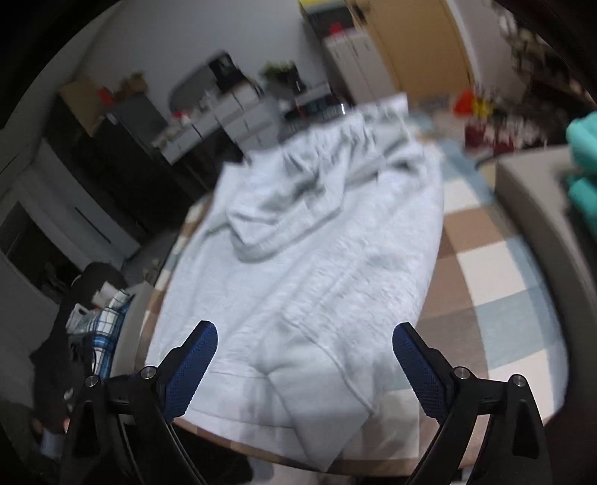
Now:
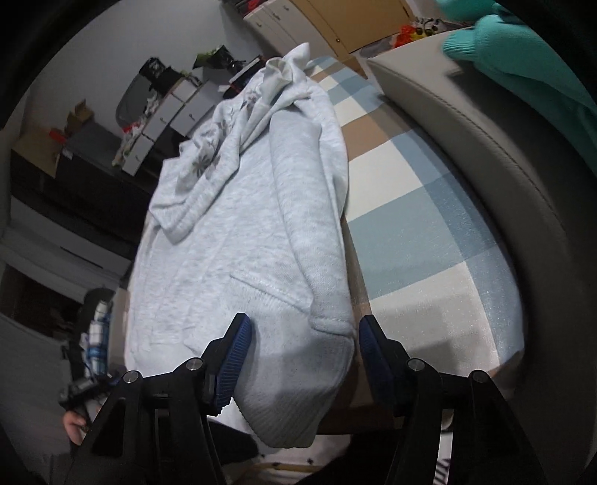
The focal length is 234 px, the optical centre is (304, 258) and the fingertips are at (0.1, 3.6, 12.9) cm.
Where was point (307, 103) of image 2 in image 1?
[421, 168]
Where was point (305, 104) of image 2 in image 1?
[419, 167]
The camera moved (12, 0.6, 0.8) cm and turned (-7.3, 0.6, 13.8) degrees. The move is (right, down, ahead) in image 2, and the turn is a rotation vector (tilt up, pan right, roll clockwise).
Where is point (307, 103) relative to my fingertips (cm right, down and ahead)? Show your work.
Same point in image 1: (421, 168)
Lens distortion: too large to triangulate
Estimated depth: about 23.8 cm
Right of the camera: about 0.4 cm
Down from the camera: about -18.8 cm
Offset = (right, down, depth) - fingertips = (0.4, -18.8, 23.8) - (0.1, 3.6, 12.9) = (0.3, -22.4, 10.9) cm
Between the fingers? no
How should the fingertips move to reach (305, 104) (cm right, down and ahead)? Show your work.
Same point in image 1: (419, 167)
Lens distortion: too large to triangulate
Estimated depth: about 23.9 cm
Right of the camera: about 0.1 cm
Down from the camera: about -18.8 cm
Offset = (right, down, depth) - fingertips = (0.1, -18.8, 23.9) - (0.1, 3.6, 12.9) = (0.0, -22.4, 11.0) cm
Between the fingers? no
